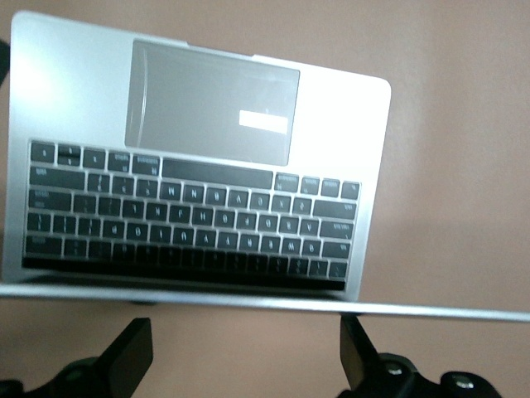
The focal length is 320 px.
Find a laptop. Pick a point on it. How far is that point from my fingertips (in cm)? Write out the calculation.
Where the fingertips would meet: pixel (247, 323), depth ≈ 16.4 cm
Laptop: pixel (175, 166), depth ≈ 26.3 cm
Ahead = object depth − fingertip depth = 26.3 − 16.4 = 9.9 cm
Right of the fingertips ≈ -6.5 cm
Down from the fingertips ≈ -9.2 cm
Total distance = √(ahead² + right² + down²) = √(9.9² + (-6.5)² + (-9.2)²) = 15.0 cm
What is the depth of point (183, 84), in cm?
25.7
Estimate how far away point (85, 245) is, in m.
0.26
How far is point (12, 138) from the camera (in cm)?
24.3
